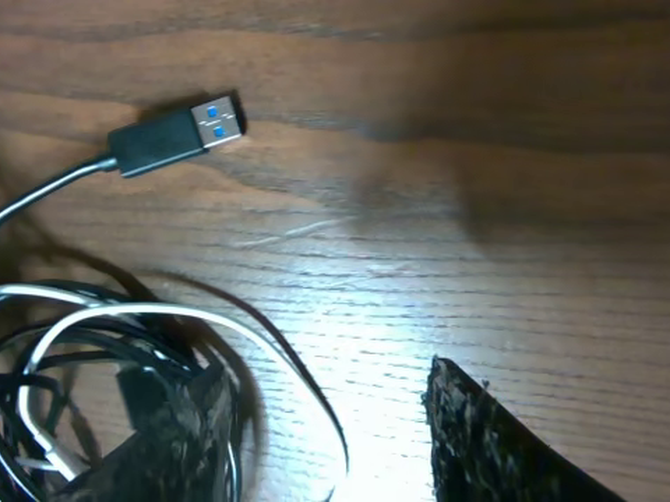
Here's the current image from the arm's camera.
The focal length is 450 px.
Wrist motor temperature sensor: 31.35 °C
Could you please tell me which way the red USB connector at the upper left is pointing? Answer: The connector is black, pointing right.
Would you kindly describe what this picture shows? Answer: A wooden surface holds a USB connector on a cable and a coil of dark and white cables, with two dark gripper fingertips reaching in from the bottom.
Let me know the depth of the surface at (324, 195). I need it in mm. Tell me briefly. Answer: I'd estimate 137 millimeters.
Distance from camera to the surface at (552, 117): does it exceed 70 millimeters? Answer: Yes.
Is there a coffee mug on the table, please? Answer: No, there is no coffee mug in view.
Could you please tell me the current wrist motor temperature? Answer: 31.35 °C
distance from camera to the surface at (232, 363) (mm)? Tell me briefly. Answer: It's about 161 millimeters away.
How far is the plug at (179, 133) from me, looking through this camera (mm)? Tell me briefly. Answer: Somewhere near 137 millimeters.
